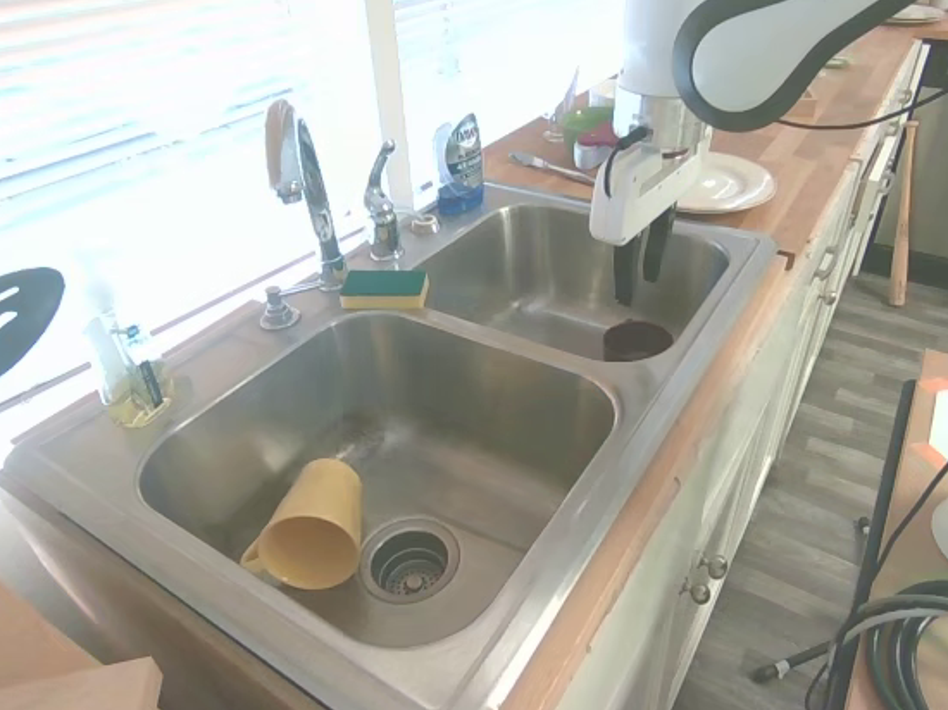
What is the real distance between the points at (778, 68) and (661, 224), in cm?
28.3
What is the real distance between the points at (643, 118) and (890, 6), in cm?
21.8
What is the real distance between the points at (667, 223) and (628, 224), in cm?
12.8
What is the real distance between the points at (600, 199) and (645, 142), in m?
0.069
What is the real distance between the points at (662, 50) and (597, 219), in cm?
15.4
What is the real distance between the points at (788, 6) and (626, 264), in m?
0.292
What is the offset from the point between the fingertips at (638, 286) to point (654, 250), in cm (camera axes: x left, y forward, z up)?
-1.9, 0.6, 4.1
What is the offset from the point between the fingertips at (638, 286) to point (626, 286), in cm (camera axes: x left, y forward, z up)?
2.1, -4.5, -0.2
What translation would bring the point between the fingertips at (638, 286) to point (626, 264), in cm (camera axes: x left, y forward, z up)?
2.5, -6.4, 2.0
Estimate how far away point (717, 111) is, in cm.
50.9
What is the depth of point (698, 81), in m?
0.502
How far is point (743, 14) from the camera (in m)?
0.471
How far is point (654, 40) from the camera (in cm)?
58.3
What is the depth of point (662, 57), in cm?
58.9
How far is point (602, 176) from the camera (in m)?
0.615
